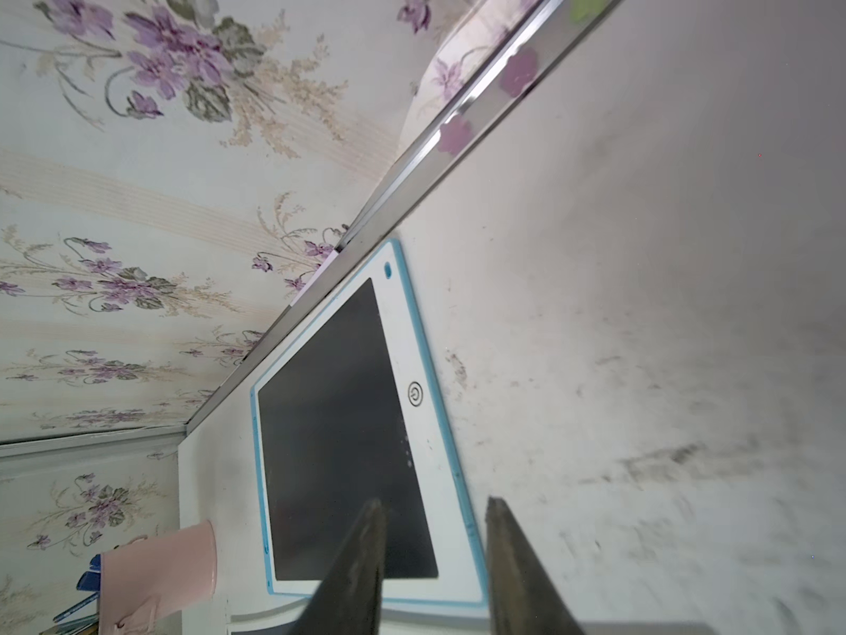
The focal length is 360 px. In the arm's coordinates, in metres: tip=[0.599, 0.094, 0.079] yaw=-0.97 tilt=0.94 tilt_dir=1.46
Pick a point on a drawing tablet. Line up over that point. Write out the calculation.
Drawing tablet: at (353, 440)
Spot straight below the gripper: (560, 461)
Offset right in the picture ≈ -0.150 m
Offset up in the picture ≈ -0.016 m, after correcting for the viewing angle (in raw pixels, the point is above the landing spot)
Picture right, in the arm's axes = (cos(yaw), sin(yaw)) = (cos(-0.97), sin(-0.97)) = (0.565, -0.825)
Picture up, in the arm's axes = (-sin(yaw), cos(yaw)) = (0.825, 0.565)
Move = offset right × picture right + offset up × picture up = -0.150 × (0.565, -0.825) + (-0.016) × (0.825, 0.565) = (-0.098, 0.115) m
Target = tip + move = (0.599, 0.094) + (-0.098, 0.115) = (0.501, 0.209) m
Distance to move = √((-0.098)² + 0.115²) = 0.151 m
Lined up already (within 0.02 m)? 0.151 ≥ 0.02, so no
